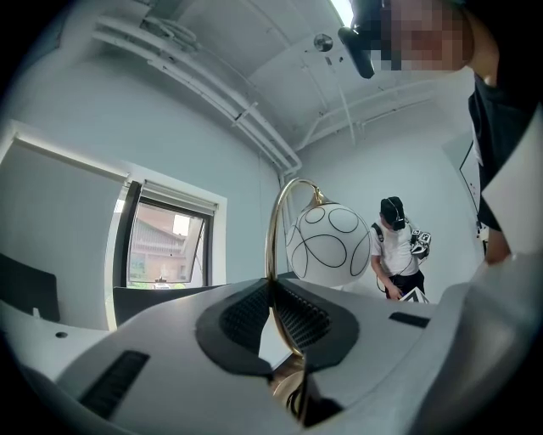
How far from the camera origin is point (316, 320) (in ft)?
0.192

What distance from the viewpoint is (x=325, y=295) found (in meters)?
0.072

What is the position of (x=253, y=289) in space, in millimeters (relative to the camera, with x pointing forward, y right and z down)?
(85, -13, 52)

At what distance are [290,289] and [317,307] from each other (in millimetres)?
28

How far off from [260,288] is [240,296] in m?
0.019

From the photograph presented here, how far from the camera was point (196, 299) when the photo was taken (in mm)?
65

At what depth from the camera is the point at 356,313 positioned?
0.049 m

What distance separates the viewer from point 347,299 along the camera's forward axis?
0.205ft

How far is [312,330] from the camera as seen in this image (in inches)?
2.39

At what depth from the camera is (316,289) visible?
0.270 feet

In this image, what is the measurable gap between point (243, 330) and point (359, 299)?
0.075 metres

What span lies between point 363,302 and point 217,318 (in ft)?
0.260

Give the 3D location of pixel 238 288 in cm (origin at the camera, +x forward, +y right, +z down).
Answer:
(8.4, -2.4, 5.2)

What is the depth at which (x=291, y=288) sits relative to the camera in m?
0.086

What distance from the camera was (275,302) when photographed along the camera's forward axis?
9.9cm

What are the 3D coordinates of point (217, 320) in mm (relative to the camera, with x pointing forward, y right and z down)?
(48, -26, 49)
